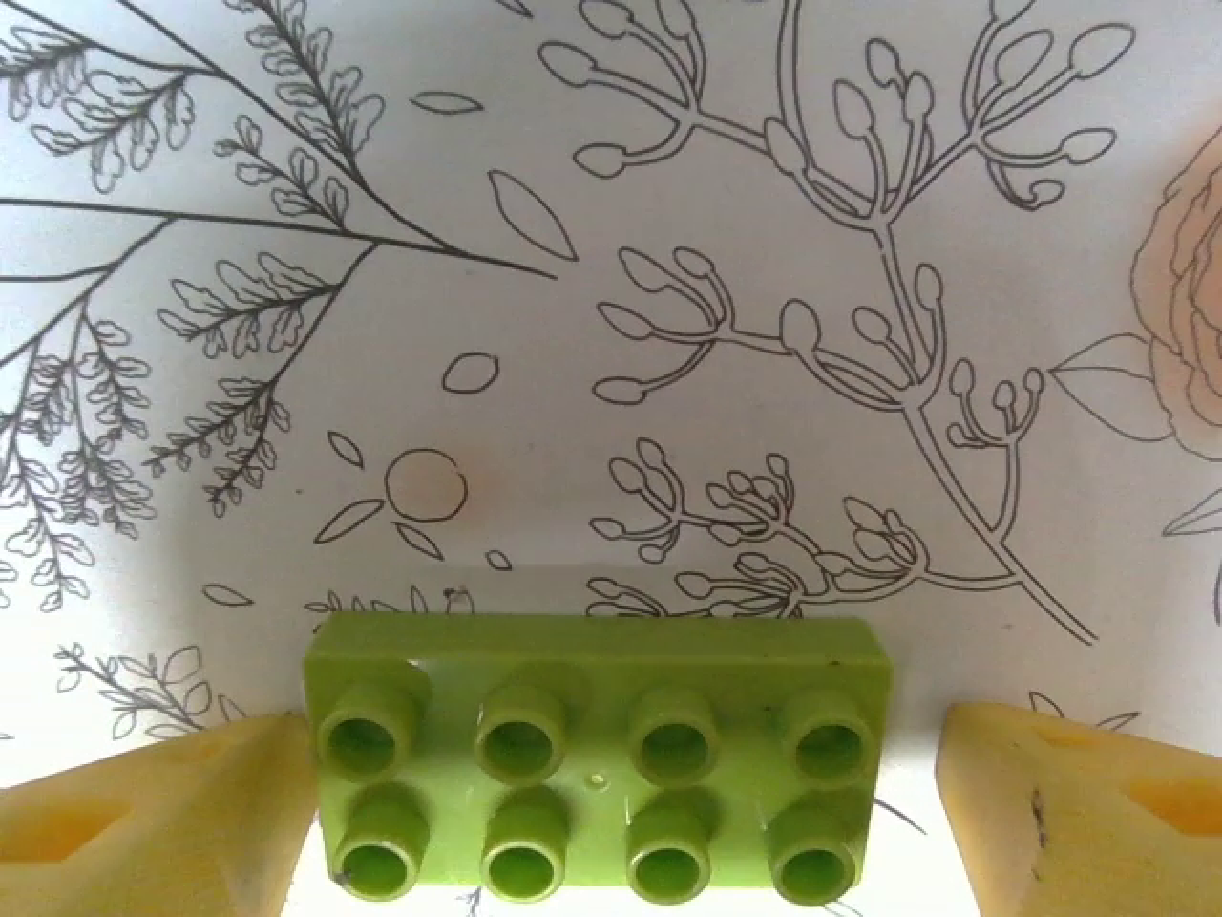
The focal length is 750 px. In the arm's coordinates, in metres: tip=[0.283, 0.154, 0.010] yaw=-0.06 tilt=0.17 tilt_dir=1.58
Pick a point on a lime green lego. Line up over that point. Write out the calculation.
Lime green lego: at (516, 755)
Going straight down, the gripper lands at: (626, 742)
Gap right in the picture ≈ -0.012 m
Gap up in the picture ≈ 0.005 m
Picture right, in the arm's axes = (cos(yaw), sin(yaw)) = (cos(-0.06), sin(-0.06)) = (0.998, -0.060)
Picture up, in the arm's axes = (-sin(yaw), cos(yaw)) = (0.060, 0.998)
Move = gap right × picture right + gap up × picture up = -0.012 × (0.998, -0.060) + 0.005 × (0.060, 0.998) = (-0.012, 0.006) m
Target = tip + move = (0.283, 0.154) + (-0.012, 0.006) = (0.271, 0.160) m
Length of the move = √((-0.012)² + 0.006²) = 0.013 m
Already lined up (within 0.02 m)? 0.013 < 0.02, so yes
